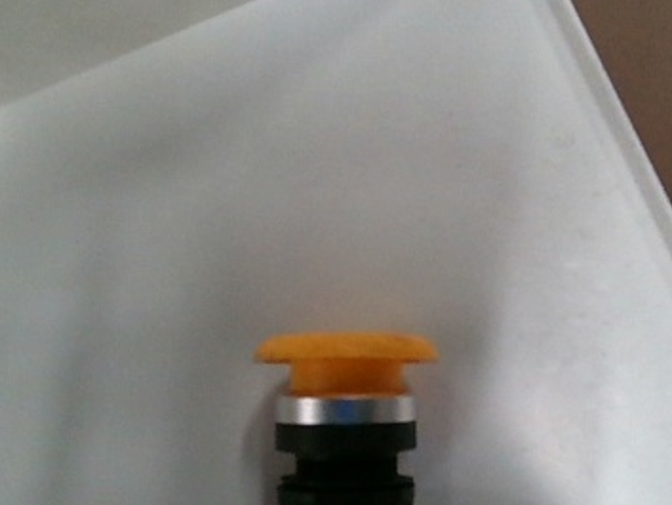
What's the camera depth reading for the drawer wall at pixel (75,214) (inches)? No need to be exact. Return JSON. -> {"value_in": 7}
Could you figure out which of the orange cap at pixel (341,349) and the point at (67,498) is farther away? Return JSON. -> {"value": "point at (67,498)"}
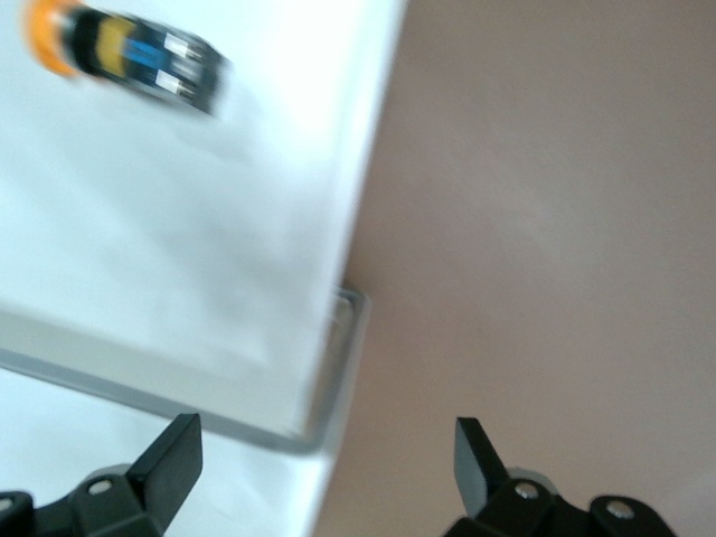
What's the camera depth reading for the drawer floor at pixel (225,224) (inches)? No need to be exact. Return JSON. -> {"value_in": 9}
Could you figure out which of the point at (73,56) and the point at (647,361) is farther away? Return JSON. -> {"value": "point at (647,361)"}
